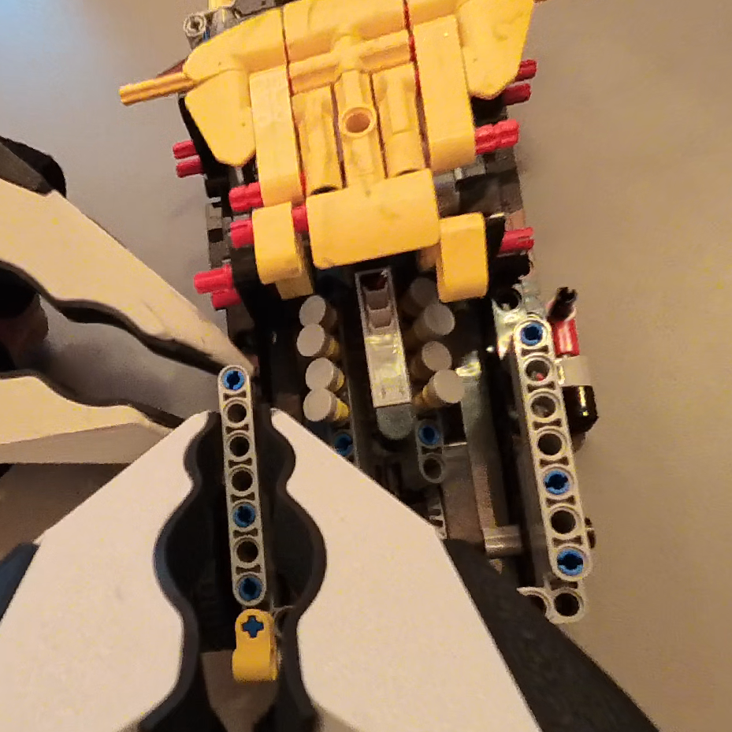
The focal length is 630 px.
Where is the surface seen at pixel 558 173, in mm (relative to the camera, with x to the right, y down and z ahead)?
(52, -52, 214)

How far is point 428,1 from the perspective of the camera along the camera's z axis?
148 millimetres

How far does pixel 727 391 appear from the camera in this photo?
0.582 feet

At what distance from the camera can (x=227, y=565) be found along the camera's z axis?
133mm

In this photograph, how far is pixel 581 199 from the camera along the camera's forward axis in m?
0.208

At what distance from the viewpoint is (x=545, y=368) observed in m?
0.148

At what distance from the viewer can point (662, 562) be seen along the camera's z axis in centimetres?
16.4

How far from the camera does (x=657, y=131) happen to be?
211 mm

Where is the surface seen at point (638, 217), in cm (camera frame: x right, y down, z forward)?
(7.0, -3.6, 20.2)

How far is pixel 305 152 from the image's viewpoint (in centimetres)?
14.1

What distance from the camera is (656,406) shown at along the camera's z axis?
0.180 meters
